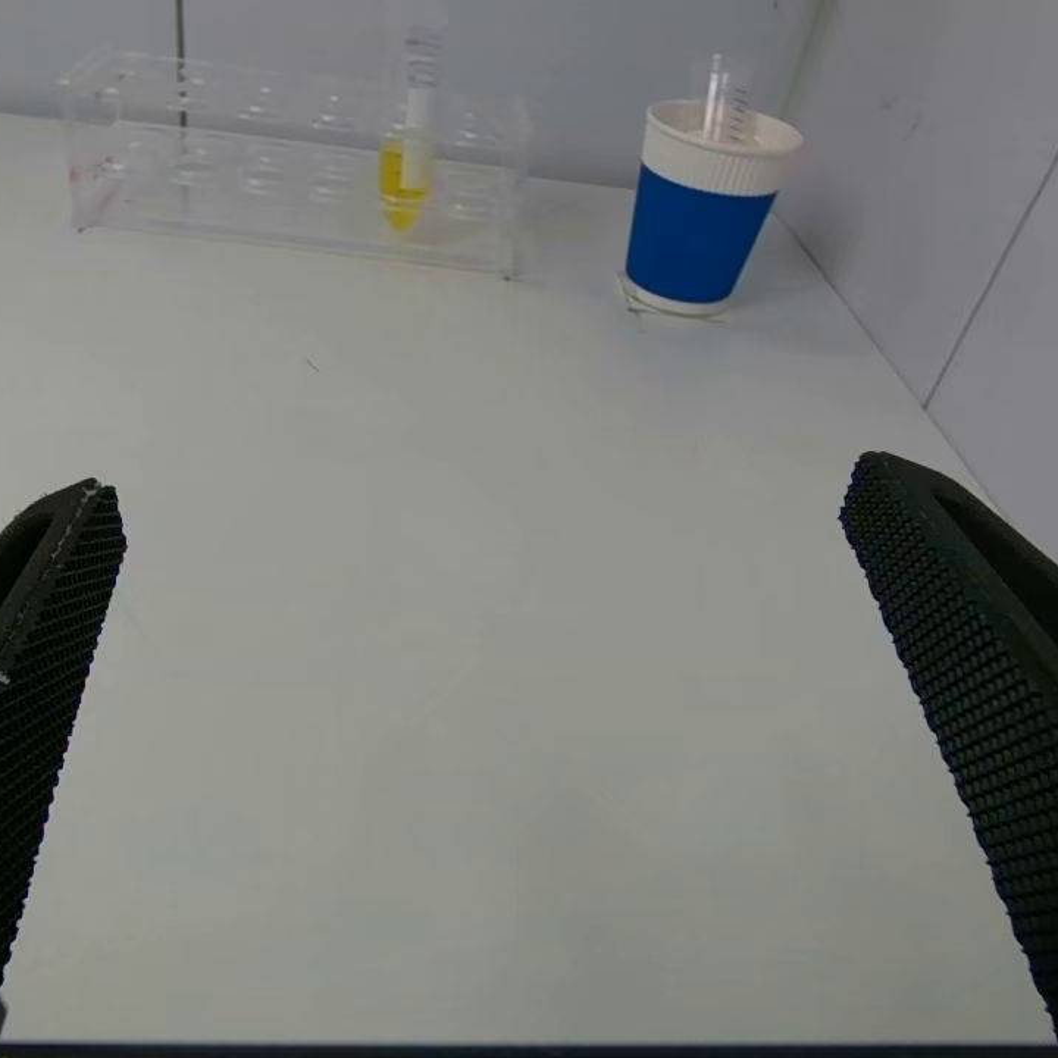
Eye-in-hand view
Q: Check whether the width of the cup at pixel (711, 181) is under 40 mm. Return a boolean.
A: False
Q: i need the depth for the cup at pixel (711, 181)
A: Approx. 456 mm
